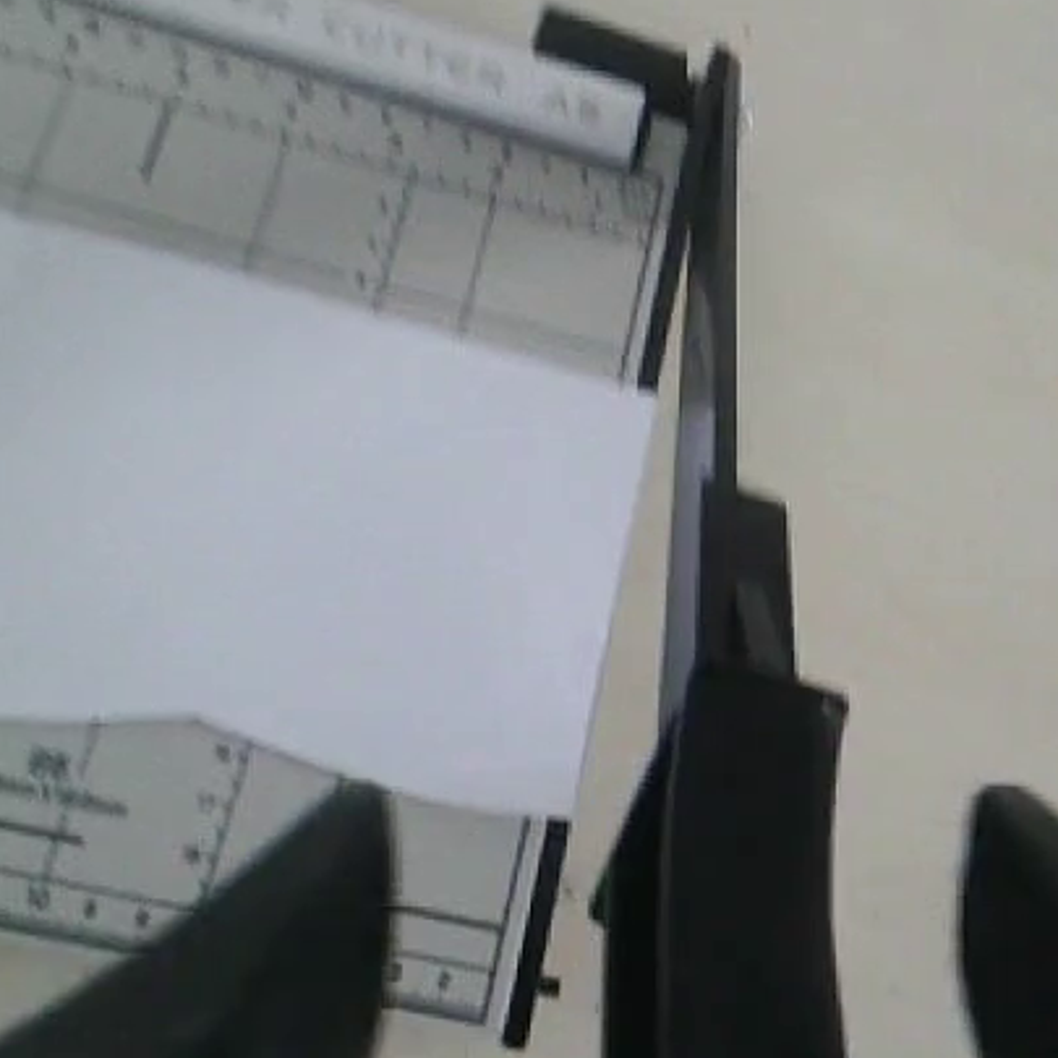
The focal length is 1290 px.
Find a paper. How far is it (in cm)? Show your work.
Position in the image: (168, 487)
Edges: (170, 716), (259, 286)
Size in the image = √((259 − 170)² + (716 − 286)²) = 439 px
Real size ≈ 9.9 cm
Distance from the camera = focal length × real size / size in the image = 1290 × 9.9 / 439 = 29.1 cm
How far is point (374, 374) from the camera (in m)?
0.299
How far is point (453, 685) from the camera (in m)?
0.282
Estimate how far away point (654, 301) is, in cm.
32.2
